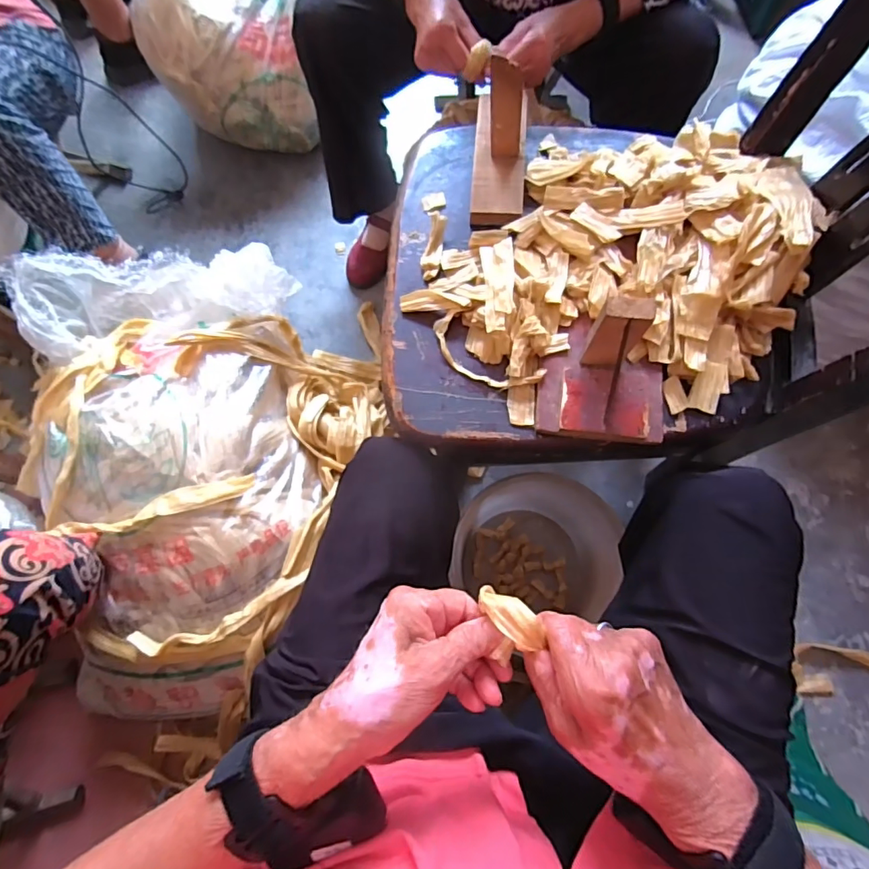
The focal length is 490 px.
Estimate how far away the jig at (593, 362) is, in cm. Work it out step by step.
Edge pixels: (614, 297), (613, 442)
Real size ≈ 13.2 cm
Size in pixels = √((614 − 613)² + (442 − 297)²) = 145 px
Distance = focal length × real size ÷ size in pixels = 490 × 13.2 ÷ 145 = 44.6 cm
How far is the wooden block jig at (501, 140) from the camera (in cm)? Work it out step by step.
Edge pixels: (500, 56), (494, 226)
Real size ≈ 18.6 cm
Size in pixels = √((500 − 494)² + (226 − 56)²) = 170 px
Distance = focal length × real size ÷ size in pixels = 490 × 18.6 ÷ 170 = 53.6 cm
